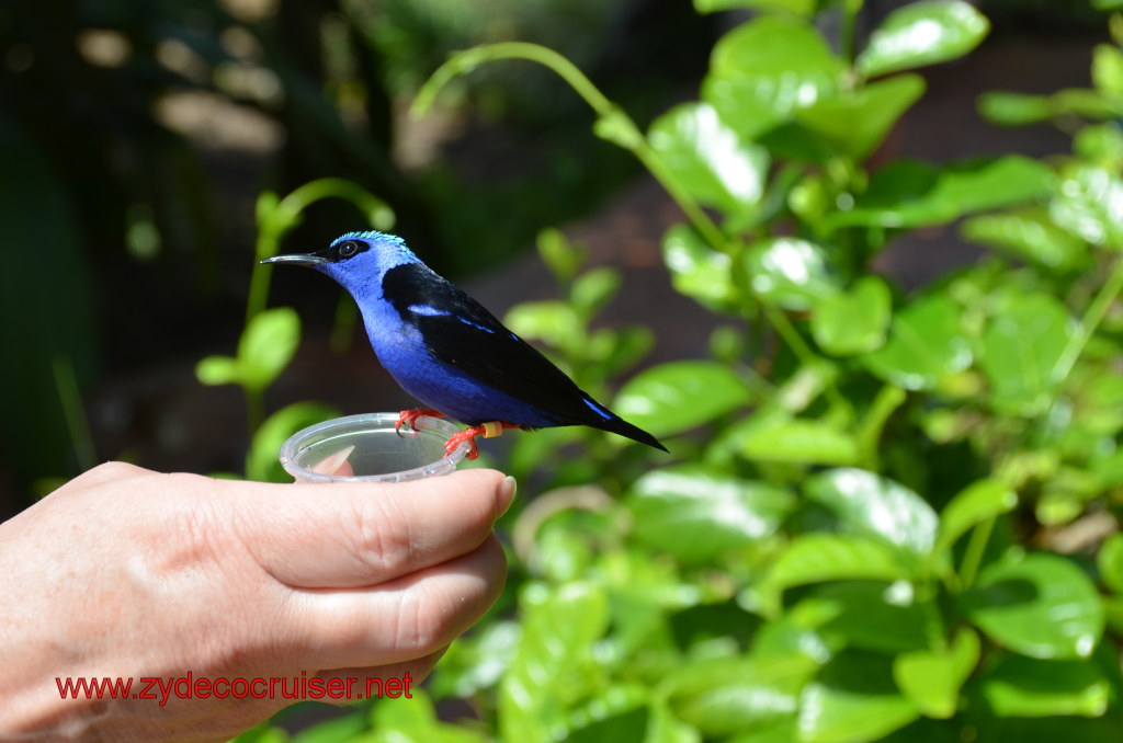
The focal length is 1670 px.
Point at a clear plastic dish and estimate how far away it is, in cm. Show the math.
Location: (372, 449)
Opposite edges: (280, 456), (466, 445)
Apparent size = √((466 − 280)² + (456 − 445)²) = 186 px
Physical size ≈ 5.6 cm
Depth = focal length × physical size / apparent size = 1670 × 5.6 / 186 = 50.3 cm
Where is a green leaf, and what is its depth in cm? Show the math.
Location: (943, 191)
Opposite edges: (825, 220), (1051, 173)
Apparent size = √((1051 − 825)² + (220 − 173)²) = 231 px
Physical size ≈ 9.1 cm
Depth = focal length × physical size / apparent size = 1670 × 9.1 / 231 = 65.8 cm
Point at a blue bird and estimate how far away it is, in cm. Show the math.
Location: (454, 345)
Opposite edges: (285, 254), (662, 447)
Apparent size = √((662 − 285)² + (447 − 254)²) = 424 px
Physical size ≈ 11.4 cm
Depth = focal length × physical size / apparent size = 1670 × 11.4 / 424 = 44.9 cm
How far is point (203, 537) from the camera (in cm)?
46.0
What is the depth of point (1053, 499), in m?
0.78
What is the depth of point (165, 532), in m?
0.46
